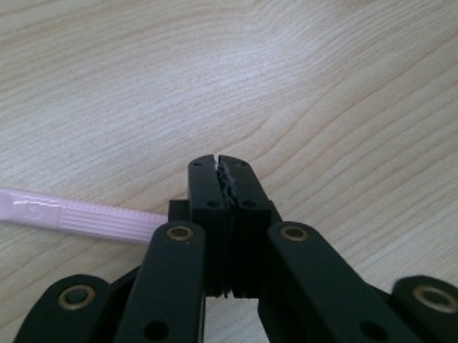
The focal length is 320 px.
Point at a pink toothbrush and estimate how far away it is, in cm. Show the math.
Location: (97, 220)
Opposite edges: (13, 221), (19, 191)
Apparent span = √((19 − 13)² + (221 − 191)²) = 31 px
Actual span ≈ 1.2 cm
Distance from the camera = focal length × actual span ÷ apparent span = 320 × 1.2 ÷ 31 = 12.4 cm
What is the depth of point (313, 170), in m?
0.141
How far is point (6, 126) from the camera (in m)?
0.125
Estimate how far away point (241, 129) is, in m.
0.138
